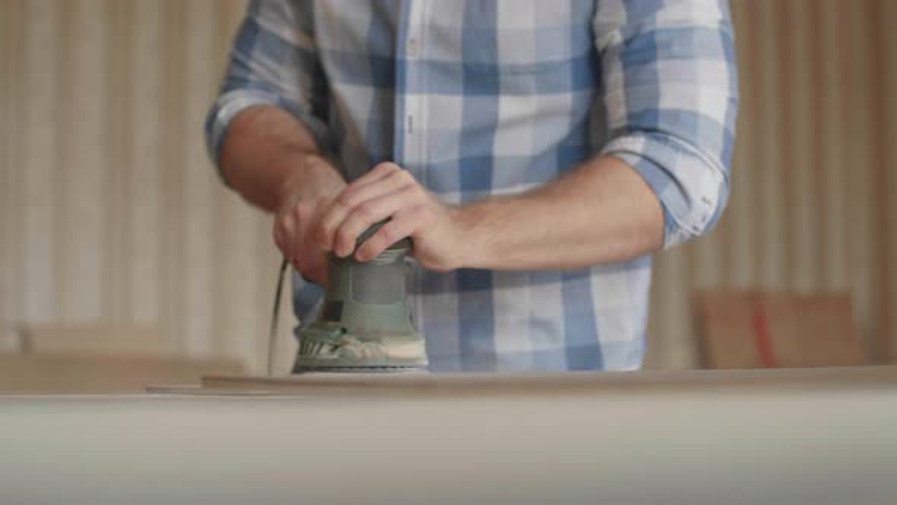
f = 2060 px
Do you think the black cable @ (x=275, y=317) or the shirt cuff @ (x=245, y=102) is closer to the camera? The black cable.
Ignore everything else; how wide is the shirt cuff @ (x=245, y=102)? Looks like 0.13 m.
Give your best guess for how wide the orbital sander @ (x=364, y=317) is. 0.12 m or so.
